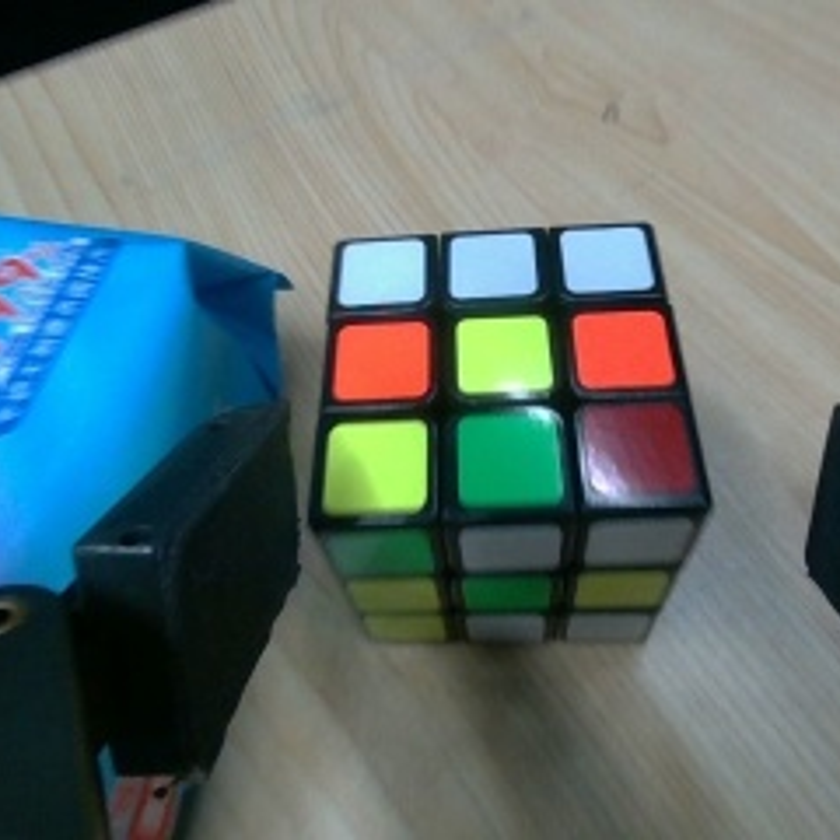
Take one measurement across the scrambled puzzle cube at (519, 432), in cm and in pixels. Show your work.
Actual size ≈ 4.8 cm
Edges: (320, 432), (694, 432)
Size in the image = 694 − 320 = 374 px
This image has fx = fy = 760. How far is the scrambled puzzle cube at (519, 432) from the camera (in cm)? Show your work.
Depth = focal length × actual size ÷ size in the image = 760 × 4.8 ÷ 374 = 9.8 cm
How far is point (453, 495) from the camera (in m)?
0.10
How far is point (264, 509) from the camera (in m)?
0.09
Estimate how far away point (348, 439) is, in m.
0.10
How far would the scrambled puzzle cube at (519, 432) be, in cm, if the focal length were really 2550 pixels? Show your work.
Depth = focal length × actual size ÷ size in the image = 2550 × 4.8 ÷ 374 = 32.7 cm
